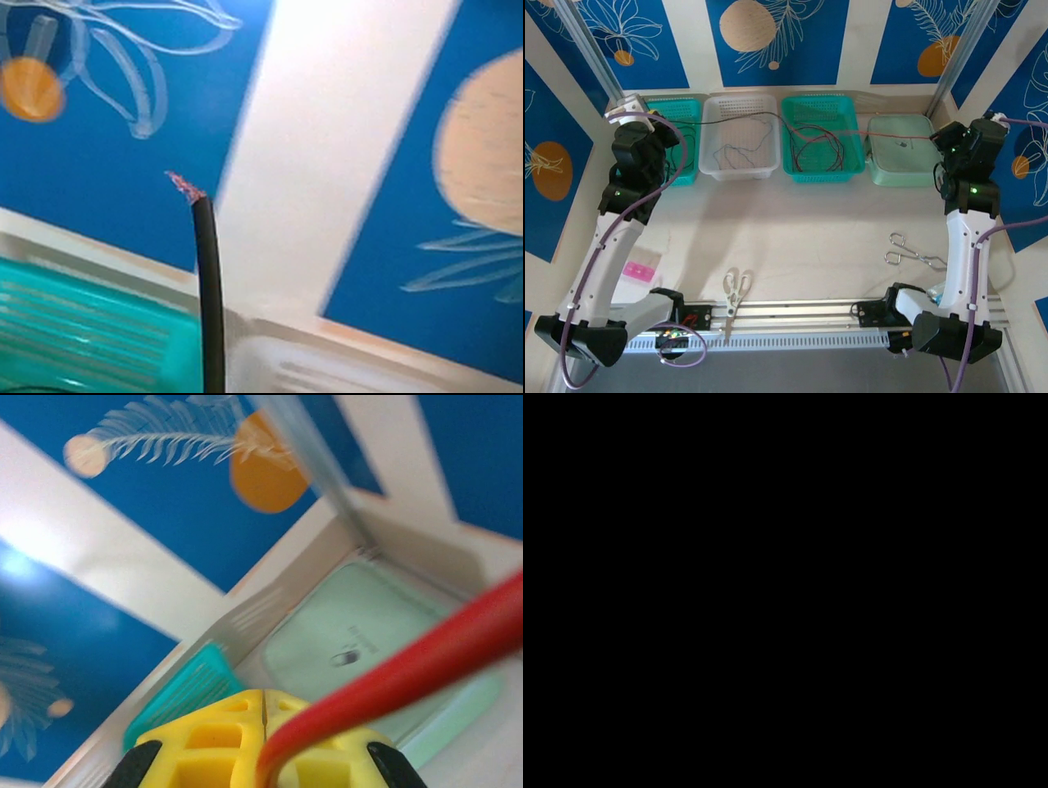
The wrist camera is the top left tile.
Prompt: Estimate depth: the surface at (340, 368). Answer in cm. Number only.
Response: 57.9

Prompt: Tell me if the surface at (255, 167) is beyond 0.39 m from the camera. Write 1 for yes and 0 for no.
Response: 1

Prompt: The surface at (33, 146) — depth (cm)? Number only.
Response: 55.9

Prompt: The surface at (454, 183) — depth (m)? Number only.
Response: 0.516

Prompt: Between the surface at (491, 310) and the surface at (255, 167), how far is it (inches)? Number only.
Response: 9.7

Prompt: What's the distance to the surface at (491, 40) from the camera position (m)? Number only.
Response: 0.461

